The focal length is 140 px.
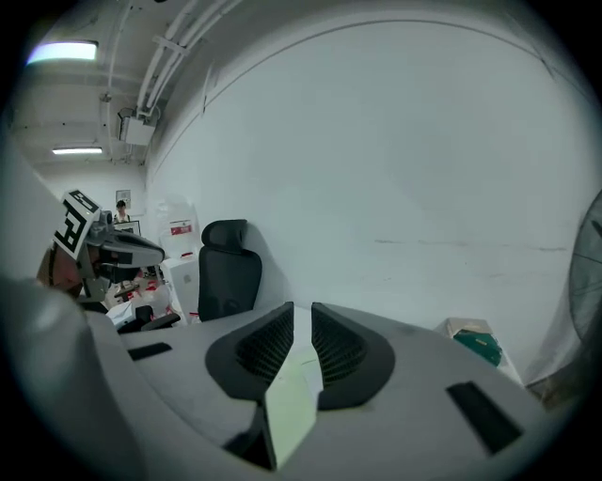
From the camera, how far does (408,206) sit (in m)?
0.391

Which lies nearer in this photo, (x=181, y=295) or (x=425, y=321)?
(x=425, y=321)

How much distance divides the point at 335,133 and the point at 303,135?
0.450 feet

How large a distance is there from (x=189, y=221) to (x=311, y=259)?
3.481 feet

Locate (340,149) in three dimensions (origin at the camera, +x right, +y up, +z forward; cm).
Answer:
(13.6, 31.7, 46.2)

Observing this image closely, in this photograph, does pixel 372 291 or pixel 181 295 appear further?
pixel 181 295

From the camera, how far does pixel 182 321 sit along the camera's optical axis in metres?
0.885

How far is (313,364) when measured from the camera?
0.309 metres

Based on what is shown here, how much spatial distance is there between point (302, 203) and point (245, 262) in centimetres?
37.8

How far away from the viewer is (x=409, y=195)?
0.385 m

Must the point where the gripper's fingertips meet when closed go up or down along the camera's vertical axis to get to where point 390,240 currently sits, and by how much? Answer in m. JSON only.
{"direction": "up", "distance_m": 0.042}

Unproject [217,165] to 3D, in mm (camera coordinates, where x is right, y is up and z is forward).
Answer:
(-566, 469, 797)

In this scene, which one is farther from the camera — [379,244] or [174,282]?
[174,282]

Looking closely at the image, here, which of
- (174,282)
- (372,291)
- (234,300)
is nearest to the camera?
(372,291)

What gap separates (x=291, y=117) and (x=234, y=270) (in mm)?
765

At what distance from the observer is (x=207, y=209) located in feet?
2.981

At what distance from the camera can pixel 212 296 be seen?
704 millimetres

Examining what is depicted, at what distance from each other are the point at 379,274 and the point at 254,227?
603 mm

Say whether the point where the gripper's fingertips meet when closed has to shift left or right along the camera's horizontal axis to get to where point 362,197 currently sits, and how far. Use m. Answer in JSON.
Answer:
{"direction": "right", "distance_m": 0.210}

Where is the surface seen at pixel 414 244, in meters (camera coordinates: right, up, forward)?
(0.363, -0.026, 0.396)

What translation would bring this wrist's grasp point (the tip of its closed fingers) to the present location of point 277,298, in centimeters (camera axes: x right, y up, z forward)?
(-12.6, -26.8, 59.1)

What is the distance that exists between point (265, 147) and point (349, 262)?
0.643 meters

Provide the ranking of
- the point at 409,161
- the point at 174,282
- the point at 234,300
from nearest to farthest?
1. the point at 409,161
2. the point at 234,300
3. the point at 174,282

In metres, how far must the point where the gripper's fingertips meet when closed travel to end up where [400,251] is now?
0.456

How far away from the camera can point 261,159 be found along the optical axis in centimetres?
62.5

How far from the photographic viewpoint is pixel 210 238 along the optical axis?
0.733m

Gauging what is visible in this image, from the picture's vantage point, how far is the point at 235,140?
69.6cm
